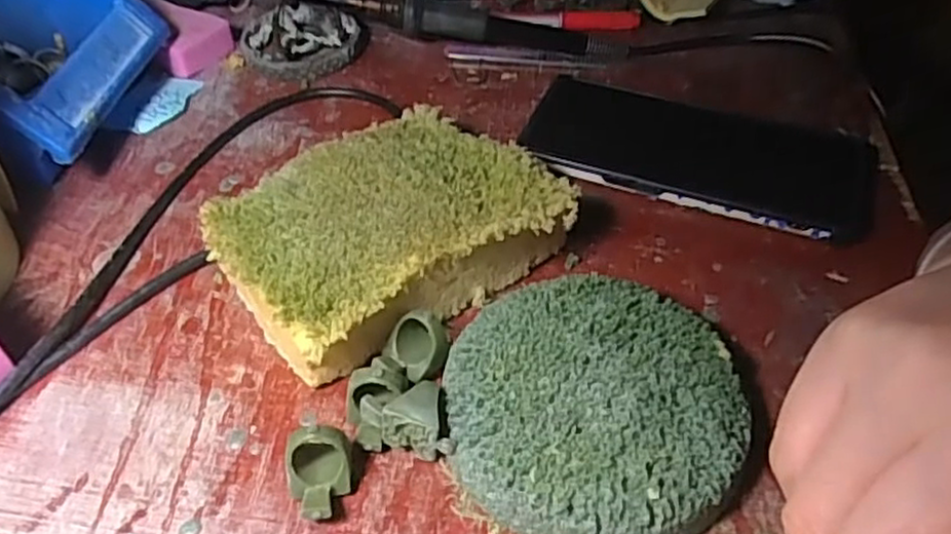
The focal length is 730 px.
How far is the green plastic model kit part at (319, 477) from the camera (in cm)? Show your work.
Edge pixels: (317, 423), (317, 521)
Real span across the view ≈ 3.2 cm
Span in pixels = 521 - 423 = 98 px
Depth = focal length · real span / span in pixels = 730 · 3.2 / 98 = 23.8 cm
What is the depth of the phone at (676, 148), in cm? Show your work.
Edge pixels: (523, 127), (872, 199)
Real span across the view ≈ 18.2 cm
Span in pixels = √((872 - 523)² + (199 - 127)²) = 356 px
Depth = focal length · real span / span in pixels = 730 · 18.2 / 356 = 37.3 cm
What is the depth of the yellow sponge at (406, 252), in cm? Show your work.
Edge pixels: (265, 338), (568, 179)
Real span across the view ≈ 14.3 cm
Span in pixels = √((568 - 265)² + (338 - 179)²) = 342 px
Depth = focal length · real span / span in pixels = 730 · 14.3 / 342 = 30.5 cm
